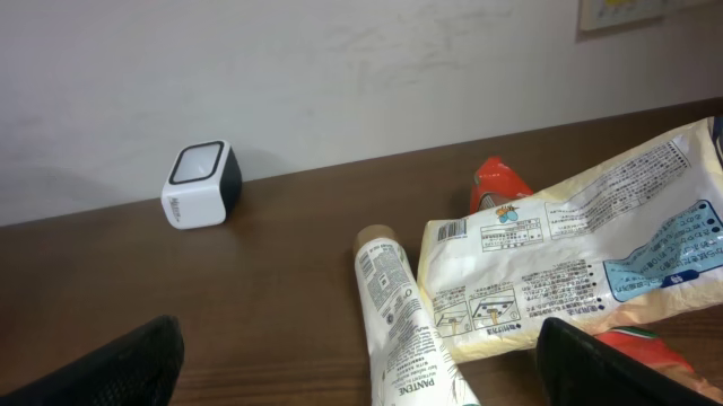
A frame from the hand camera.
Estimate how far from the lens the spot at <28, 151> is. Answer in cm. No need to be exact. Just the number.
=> 63
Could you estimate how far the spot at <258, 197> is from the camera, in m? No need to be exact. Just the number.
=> 0.58
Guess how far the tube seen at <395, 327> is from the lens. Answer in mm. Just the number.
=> 251
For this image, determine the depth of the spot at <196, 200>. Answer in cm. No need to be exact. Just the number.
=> 51
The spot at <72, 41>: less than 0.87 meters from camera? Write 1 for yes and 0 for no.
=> 1
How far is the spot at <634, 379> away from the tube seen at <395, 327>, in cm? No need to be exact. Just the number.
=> 20
